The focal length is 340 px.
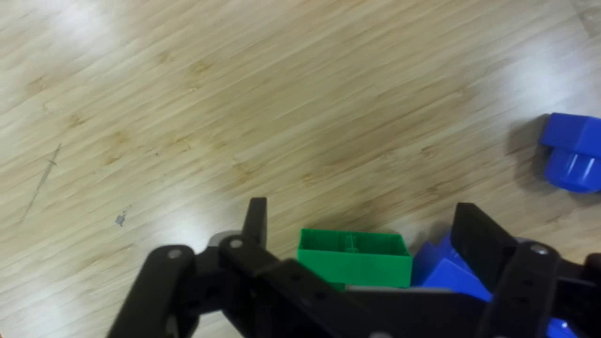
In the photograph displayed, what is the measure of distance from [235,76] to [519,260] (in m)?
0.17

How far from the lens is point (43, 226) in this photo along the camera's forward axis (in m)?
0.23

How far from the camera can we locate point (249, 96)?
209mm

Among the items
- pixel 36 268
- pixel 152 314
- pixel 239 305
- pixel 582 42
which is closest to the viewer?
pixel 152 314

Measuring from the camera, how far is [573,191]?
184 millimetres

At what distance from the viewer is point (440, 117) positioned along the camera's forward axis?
204 mm

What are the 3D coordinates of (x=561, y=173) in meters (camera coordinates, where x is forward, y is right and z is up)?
(0.182, 0.137, -0.002)

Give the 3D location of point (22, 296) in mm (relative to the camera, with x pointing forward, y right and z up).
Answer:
(234, -188, -85)

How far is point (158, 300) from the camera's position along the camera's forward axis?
87 millimetres

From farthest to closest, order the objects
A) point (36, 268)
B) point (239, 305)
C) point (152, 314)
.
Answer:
point (36, 268) > point (239, 305) > point (152, 314)

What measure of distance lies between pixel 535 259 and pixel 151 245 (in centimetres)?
20.6

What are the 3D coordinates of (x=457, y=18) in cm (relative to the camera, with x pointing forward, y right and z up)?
(19.8, 9.0, 8.7)

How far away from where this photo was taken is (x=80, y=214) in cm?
22.5

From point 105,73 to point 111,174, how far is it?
0.06 meters

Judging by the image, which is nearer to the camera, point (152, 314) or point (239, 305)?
point (152, 314)

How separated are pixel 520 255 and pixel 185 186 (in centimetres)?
18.0

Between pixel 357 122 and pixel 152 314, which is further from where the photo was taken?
pixel 357 122

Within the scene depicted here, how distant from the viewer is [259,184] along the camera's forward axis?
214 mm

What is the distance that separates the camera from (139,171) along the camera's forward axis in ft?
0.72

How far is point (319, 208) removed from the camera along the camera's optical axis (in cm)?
21.3

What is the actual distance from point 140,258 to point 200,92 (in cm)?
11.5

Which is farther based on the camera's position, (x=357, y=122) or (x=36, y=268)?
(x=36, y=268)

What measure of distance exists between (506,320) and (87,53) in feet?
0.82
